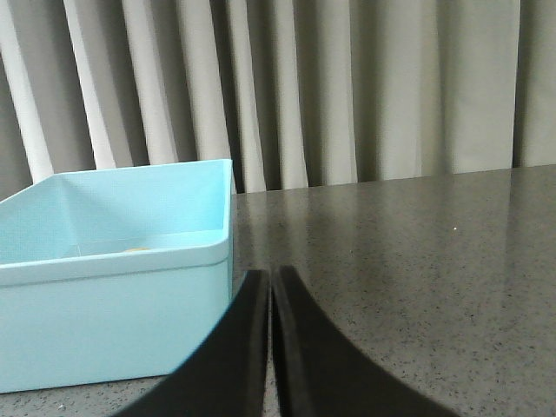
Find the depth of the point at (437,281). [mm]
approximately 416 millimeters
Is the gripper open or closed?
It looks closed.
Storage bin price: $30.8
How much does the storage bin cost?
$30.8
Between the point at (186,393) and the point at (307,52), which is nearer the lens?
the point at (186,393)
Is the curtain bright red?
No, it's pale, off-white.
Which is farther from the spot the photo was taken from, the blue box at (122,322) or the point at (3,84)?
the point at (3,84)
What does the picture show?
A light blue open-topped container sits on a speckled grey-brown surface in front of a pale curtain, with dark gripper fingers at the bottom edge.
